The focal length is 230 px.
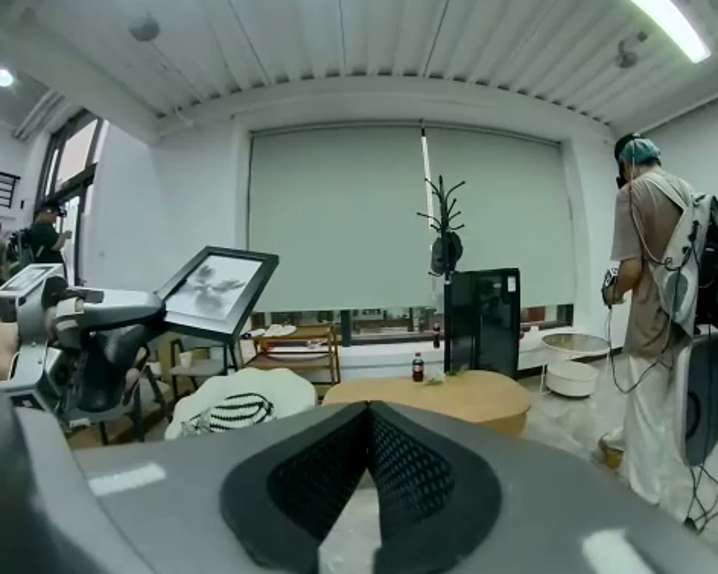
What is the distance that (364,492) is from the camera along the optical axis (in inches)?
35.21

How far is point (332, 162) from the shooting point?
1.996 metres

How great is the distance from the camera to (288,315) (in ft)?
7.077

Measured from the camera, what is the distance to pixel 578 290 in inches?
75.34

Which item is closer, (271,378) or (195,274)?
(195,274)

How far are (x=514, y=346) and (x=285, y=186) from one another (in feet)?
7.697

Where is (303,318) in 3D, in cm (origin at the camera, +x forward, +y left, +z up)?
(216.2, 53.0, -30.3)

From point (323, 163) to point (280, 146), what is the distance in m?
0.482

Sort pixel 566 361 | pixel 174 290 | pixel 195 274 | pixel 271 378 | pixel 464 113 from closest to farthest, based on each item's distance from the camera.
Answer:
pixel 174 290
pixel 195 274
pixel 271 378
pixel 566 361
pixel 464 113

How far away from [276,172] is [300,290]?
114.1 centimetres

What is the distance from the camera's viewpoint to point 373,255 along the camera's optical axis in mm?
2021

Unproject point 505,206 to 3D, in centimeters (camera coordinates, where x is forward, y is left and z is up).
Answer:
(195.3, -143.8, 80.3)

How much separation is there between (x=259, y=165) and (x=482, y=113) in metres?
2.231

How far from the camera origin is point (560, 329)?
2.005 meters

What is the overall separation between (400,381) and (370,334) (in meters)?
0.991

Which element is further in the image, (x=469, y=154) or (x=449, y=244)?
(x=469, y=154)

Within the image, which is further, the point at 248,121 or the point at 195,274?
the point at 248,121

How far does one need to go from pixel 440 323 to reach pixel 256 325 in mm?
1811

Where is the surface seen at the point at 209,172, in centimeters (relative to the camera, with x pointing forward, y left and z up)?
(183.4, 140.8, 105.8)

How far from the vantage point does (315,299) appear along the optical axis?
2056mm

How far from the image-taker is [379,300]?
2036mm

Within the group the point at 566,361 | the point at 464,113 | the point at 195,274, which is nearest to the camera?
the point at 195,274

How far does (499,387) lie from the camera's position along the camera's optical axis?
98.3 cm
